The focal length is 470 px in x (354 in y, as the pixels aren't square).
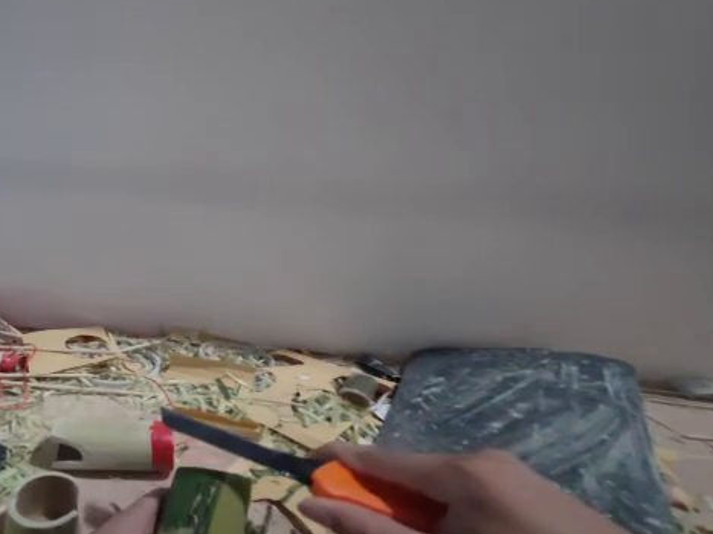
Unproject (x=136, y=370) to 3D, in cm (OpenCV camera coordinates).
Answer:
(-22.1, 14.7, 45.6)

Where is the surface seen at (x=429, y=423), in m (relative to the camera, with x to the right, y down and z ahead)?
(0.053, 0.179, 0.468)

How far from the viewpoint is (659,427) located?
61.3 centimetres

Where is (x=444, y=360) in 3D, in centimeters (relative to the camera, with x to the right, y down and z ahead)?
(8.0, 13.2, 58.3)

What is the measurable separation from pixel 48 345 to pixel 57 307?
0.133 metres

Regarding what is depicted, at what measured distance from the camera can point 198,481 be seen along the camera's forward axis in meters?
0.258

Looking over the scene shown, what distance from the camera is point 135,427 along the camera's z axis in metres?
0.321

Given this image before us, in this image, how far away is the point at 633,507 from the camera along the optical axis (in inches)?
16.42

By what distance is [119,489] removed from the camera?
31.7 cm

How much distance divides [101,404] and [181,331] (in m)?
0.161

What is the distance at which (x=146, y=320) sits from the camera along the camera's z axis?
23.00 inches

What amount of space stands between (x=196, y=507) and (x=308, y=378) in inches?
10.02

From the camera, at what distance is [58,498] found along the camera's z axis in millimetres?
266

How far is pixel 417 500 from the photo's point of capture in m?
0.257

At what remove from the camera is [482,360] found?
0.571m

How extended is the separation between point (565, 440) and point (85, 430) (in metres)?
0.365
